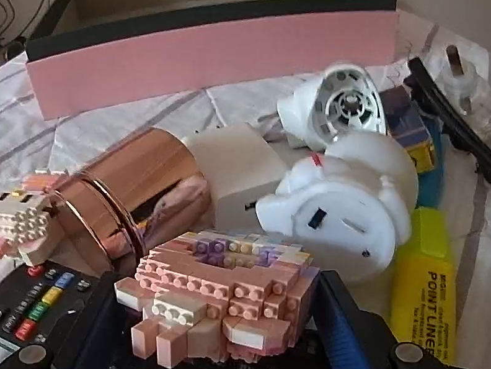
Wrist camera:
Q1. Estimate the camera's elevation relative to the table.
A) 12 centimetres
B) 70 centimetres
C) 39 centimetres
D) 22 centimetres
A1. A) 12 centimetres

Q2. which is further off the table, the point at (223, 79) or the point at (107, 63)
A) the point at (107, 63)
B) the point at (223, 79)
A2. A) the point at (107, 63)

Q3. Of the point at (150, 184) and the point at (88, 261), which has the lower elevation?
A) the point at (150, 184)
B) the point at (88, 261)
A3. B) the point at (88, 261)

